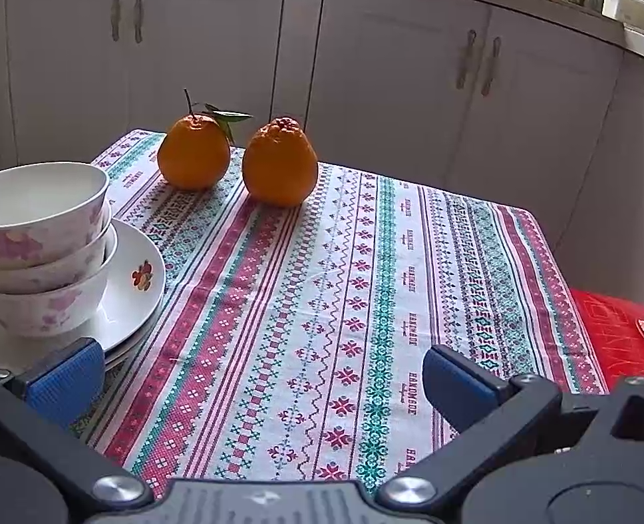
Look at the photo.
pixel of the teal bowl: No teal bowl in view
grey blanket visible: No
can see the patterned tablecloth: Yes
